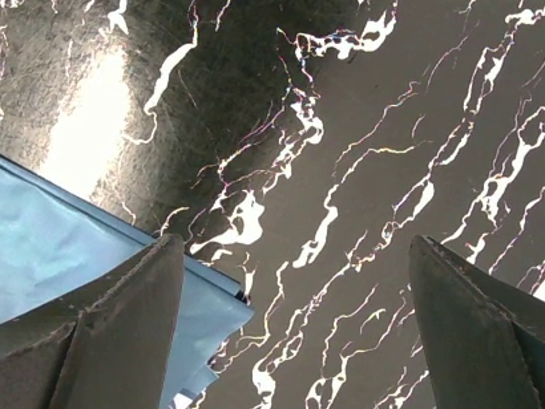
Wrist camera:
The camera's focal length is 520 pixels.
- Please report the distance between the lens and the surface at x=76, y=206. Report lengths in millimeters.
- 325 millimeters
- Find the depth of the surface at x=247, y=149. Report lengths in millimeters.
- 333 millimeters
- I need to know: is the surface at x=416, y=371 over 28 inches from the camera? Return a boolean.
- false
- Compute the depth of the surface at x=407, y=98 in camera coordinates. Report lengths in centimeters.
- 33.9 centimeters
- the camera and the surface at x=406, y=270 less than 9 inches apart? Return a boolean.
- false
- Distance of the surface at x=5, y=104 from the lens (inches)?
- 11.6 inches
